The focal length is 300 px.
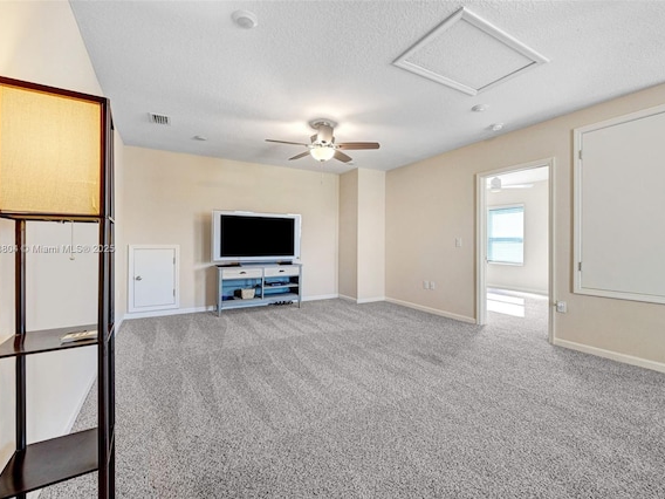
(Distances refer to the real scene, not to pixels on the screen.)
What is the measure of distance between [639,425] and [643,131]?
2518 mm

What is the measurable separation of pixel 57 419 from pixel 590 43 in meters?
4.09

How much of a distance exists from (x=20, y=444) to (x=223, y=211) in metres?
4.00

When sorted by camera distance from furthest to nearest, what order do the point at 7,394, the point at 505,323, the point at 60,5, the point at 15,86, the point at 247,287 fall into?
the point at 247,287, the point at 505,323, the point at 60,5, the point at 7,394, the point at 15,86

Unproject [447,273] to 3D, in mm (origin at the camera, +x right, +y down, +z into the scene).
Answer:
(1776, 370, 4606)

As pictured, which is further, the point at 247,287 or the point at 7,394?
the point at 247,287

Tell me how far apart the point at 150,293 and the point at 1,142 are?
13.3 feet

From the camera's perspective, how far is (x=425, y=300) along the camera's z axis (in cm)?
499

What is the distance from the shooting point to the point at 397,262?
5.60 m

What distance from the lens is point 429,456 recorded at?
157cm

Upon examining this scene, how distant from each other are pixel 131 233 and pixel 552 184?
18.0 feet

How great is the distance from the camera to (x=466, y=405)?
206cm

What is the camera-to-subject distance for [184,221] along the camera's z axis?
15.7 ft

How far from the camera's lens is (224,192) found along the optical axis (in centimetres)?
508

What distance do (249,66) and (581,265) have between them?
371 cm

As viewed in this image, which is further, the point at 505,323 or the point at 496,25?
the point at 505,323

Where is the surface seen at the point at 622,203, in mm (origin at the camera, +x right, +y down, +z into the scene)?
(2770, -441, 2824)

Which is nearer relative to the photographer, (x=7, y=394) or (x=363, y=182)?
(x=7, y=394)

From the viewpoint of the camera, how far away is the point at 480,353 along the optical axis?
9.99 feet

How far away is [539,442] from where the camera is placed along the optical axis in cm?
167

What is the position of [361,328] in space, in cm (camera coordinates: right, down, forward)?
(38, 103, 394)

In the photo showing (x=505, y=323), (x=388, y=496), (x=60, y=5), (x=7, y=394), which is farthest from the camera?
(x=505, y=323)

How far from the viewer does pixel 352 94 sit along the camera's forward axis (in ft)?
9.26
